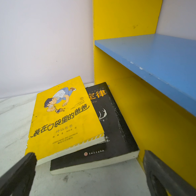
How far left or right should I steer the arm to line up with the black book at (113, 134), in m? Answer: To line the gripper up with the black book at (113, 134), it needs to move 0.05 m to the right.
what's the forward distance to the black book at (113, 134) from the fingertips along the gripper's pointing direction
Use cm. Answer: Depth-wise, along the approach, the black book at (113, 134) lies in front of the fingers by 9 cm.
